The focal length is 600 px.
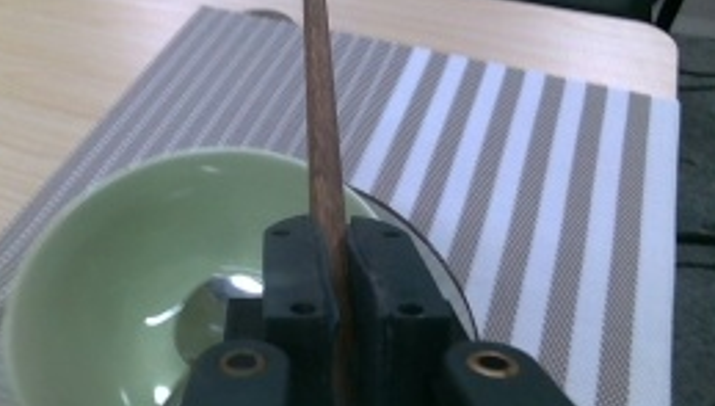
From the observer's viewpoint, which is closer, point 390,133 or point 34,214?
point 34,214

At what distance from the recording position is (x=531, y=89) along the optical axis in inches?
14.14

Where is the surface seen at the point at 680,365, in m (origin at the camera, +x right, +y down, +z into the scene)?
(0.484, 0.249, 0.967)

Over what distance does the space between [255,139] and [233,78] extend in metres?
0.056

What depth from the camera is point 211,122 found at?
33.4 cm

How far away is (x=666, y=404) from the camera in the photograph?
23.9 centimetres

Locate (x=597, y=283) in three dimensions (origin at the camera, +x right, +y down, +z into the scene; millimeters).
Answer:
(103, 35, 274)

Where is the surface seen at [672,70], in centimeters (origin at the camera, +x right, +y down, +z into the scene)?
(18.0, -7.6, 37.6)

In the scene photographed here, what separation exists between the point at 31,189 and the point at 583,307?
0.897 ft

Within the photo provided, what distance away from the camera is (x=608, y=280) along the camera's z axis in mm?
275

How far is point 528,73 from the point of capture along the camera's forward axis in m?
0.369

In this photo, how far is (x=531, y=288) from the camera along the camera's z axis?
0.888ft

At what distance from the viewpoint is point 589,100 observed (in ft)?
1.161

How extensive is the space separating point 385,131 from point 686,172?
108.6cm

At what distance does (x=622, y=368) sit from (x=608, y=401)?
1.7 cm

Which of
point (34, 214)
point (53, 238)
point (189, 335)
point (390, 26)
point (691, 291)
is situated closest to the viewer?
point (53, 238)

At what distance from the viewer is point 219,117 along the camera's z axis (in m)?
0.338

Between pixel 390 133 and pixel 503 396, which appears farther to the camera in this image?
pixel 390 133

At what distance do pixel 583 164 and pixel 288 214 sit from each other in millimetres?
175

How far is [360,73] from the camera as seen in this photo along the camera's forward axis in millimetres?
366

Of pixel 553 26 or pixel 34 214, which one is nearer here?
pixel 34 214

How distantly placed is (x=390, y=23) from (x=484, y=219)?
169 mm

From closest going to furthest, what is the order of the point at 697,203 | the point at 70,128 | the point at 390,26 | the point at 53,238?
the point at 53,238, the point at 70,128, the point at 390,26, the point at 697,203
